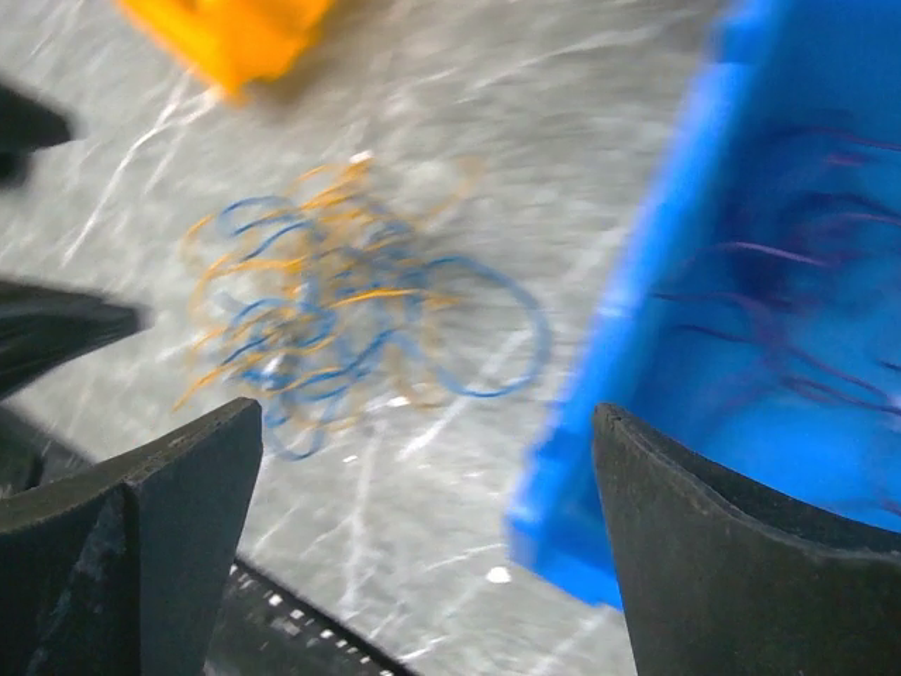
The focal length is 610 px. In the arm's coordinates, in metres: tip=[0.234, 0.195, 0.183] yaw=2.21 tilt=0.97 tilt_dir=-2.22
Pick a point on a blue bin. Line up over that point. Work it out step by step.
Blue bin: pixel (860, 102)
Where the gripper would land: (565, 385)
Error right in the picture ~ 0.122 m
Error up in the picture ~ 0.111 m
Picture right, in the arm's axes = (cos(yaw), sin(yaw)) = (cos(2.21), sin(2.21)) = (-0.597, 0.803)
Picture up, in the arm's axes = (-sin(yaw), cos(yaw)) = (-0.803, -0.597)
Move = error right * picture right + error up * picture up = 0.122 * (-0.597, 0.803) + 0.111 * (-0.803, -0.597) = (-0.162, 0.032) m
New position = tip + move = (0.234, 0.195) + (-0.162, 0.032) = (0.072, 0.227) m
Distance to move = sqrt((-0.162)**2 + 0.032**2) = 0.165 m
Lined up before the move (within 0.02 m)? 0.165 >= 0.02, so no
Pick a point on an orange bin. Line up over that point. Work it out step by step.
Orange bin: pixel (240, 38)
Where the gripper would land: (565, 385)
Error right in the picture ~ -0.160 m
Error up in the picture ~ 0.184 m
Picture right, in the arm's axes = (cos(yaw), sin(yaw)) = (cos(2.21), sin(2.21)) = (-0.597, 0.803)
Picture up, in the arm's axes = (-sin(yaw), cos(yaw)) = (-0.803, -0.597)
Move = error right * picture right + error up * picture up = -0.160 * (-0.597, 0.803) + 0.184 * (-0.803, -0.597) = (-0.052, -0.238) m
New position = tip + move = (0.234, 0.195) + (-0.052, -0.238) = (0.182, -0.043) m
Distance to move = sqrt((-0.052)**2 + (-0.238)**2) = 0.244 m
Lined up before the move (within 0.02 m)? 0.244 >= 0.02, so no
